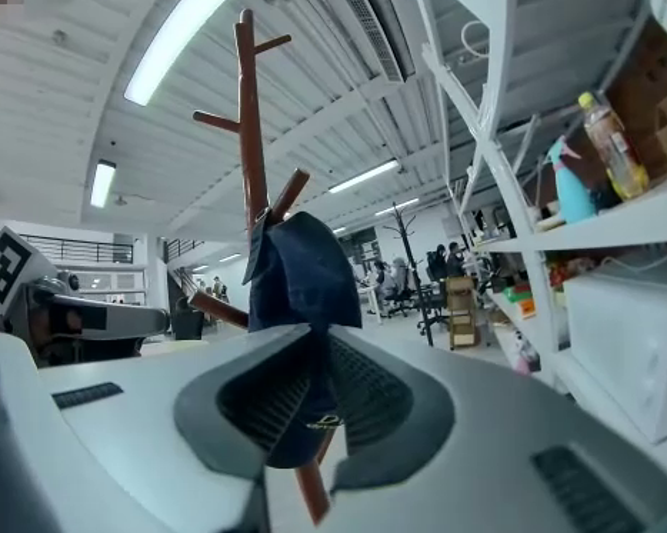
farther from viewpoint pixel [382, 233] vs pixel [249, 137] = pixel [382, 233]
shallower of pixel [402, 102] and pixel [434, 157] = pixel [402, 102]
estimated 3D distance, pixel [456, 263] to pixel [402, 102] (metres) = 2.92
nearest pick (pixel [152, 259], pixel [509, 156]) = pixel [509, 156]
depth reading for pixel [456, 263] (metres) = 3.78
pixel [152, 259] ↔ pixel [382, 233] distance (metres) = 5.21
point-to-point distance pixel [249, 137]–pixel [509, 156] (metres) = 1.16
